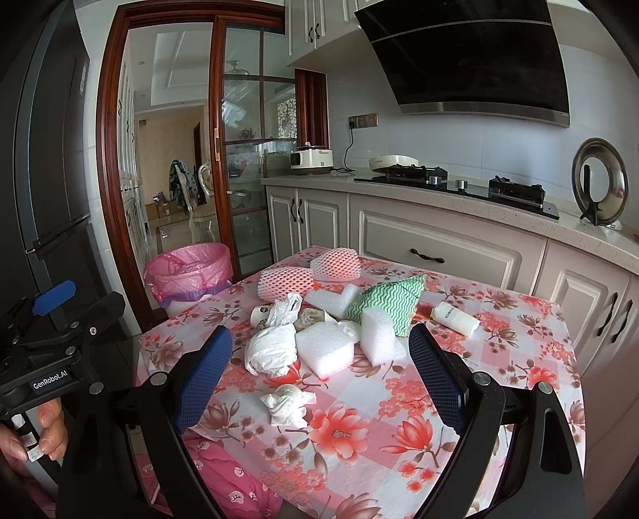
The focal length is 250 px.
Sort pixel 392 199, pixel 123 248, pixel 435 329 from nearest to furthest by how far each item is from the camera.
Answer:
1. pixel 435 329
2. pixel 392 199
3. pixel 123 248

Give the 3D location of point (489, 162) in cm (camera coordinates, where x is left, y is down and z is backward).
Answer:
(-79.8, -48.2, -90.5)

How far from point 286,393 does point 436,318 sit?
0.309 meters

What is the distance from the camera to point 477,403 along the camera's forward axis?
6.2 cm

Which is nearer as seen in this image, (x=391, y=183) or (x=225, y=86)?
(x=391, y=183)

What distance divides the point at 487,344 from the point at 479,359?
0.047m

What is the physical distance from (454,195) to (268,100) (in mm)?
1523

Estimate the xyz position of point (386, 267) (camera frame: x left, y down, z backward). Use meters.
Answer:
(-0.179, 0.010, -0.667)

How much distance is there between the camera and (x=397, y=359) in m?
0.353

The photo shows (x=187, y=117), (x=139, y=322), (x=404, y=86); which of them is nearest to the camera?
(x=404, y=86)

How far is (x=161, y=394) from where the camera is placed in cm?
6.4

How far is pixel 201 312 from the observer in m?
0.496

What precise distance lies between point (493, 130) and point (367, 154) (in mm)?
839

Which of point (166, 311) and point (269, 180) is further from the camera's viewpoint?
point (269, 180)

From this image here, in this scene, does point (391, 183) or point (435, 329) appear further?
point (391, 183)

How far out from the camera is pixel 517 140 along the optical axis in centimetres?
74.6

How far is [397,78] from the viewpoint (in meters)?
0.933

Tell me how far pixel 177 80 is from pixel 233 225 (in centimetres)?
383.0

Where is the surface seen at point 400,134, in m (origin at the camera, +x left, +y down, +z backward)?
(-0.457, -0.756, -1.248)

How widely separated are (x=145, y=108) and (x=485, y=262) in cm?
553.1

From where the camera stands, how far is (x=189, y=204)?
8.010 feet

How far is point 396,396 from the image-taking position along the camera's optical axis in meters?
0.290

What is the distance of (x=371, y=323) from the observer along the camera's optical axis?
0.330 meters
